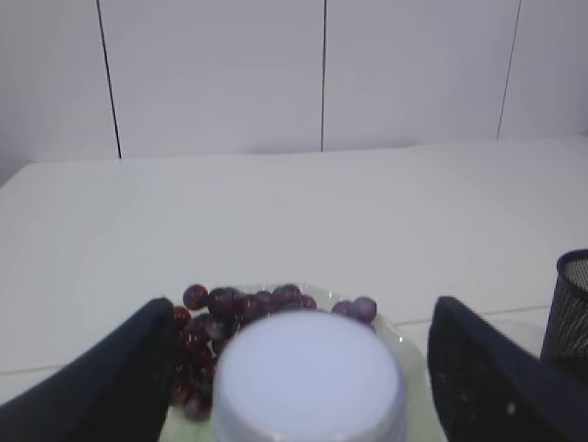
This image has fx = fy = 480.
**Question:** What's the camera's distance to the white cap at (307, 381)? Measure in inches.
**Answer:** 3.5

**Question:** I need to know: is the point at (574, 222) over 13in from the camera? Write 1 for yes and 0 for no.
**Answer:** 1

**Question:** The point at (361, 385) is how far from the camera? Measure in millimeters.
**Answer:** 88

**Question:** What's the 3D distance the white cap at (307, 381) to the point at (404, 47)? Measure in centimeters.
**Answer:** 97.6

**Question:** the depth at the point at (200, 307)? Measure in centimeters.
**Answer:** 34.7

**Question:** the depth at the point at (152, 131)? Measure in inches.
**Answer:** 36.6

